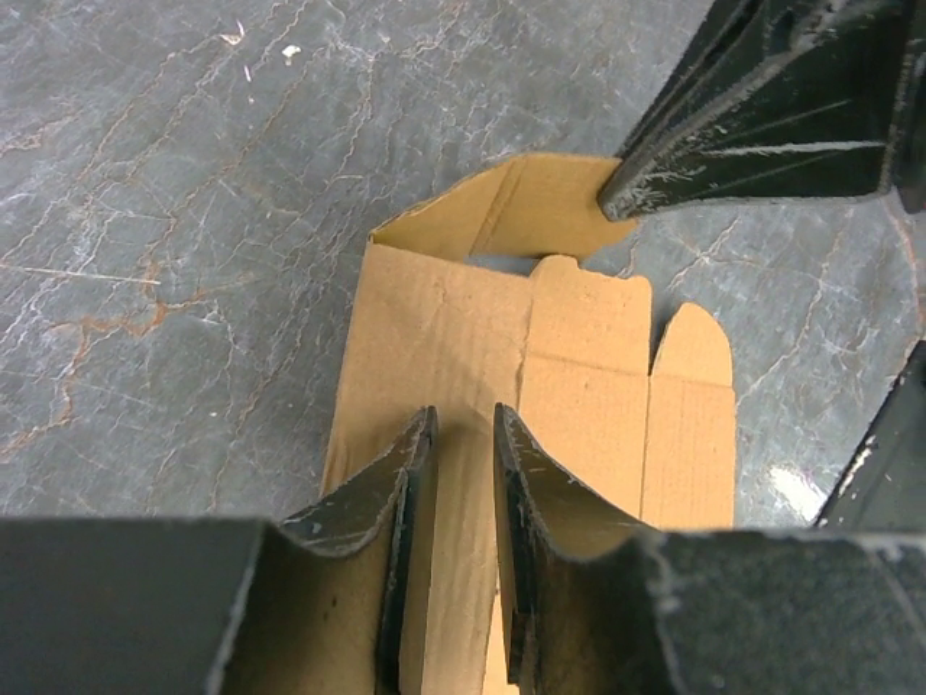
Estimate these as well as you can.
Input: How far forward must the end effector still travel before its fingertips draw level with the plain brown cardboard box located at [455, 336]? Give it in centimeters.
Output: 2.4 cm
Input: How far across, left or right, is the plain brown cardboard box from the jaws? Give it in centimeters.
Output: left: 0.2 cm
